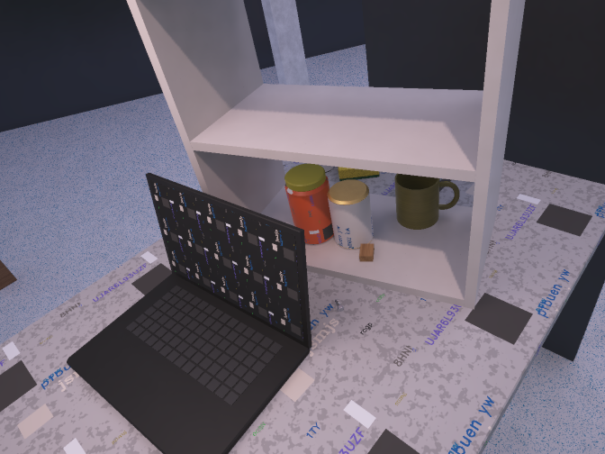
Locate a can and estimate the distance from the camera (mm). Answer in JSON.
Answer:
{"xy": [350, 213], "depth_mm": 733}

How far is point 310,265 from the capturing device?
777 mm

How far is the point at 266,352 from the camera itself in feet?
2.14

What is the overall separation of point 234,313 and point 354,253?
0.24 metres

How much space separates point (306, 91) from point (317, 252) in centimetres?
30.0

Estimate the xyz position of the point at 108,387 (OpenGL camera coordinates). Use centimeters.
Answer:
(-29.0, -24.1, -65.8)

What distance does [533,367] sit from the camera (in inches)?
53.61

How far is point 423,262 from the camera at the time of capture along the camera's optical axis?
0.73 meters

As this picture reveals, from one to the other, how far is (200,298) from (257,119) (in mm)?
329

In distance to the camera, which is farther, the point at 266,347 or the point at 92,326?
the point at 92,326

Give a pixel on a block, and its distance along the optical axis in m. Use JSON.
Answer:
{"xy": [366, 252], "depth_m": 0.756}

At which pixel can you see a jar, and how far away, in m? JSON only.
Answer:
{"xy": [310, 202], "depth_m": 0.749}

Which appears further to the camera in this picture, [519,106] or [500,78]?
[519,106]

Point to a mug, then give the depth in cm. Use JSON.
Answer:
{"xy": [420, 202], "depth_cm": 75.7}

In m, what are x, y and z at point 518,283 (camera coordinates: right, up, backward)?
(0.352, -0.092, -0.678)

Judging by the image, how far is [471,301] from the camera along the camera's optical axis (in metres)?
0.65

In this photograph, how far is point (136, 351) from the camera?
702 mm

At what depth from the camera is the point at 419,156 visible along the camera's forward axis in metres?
0.56

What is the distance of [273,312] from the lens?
2.173 feet

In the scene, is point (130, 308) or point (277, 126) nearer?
point (277, 126)

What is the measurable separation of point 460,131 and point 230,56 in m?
0.42
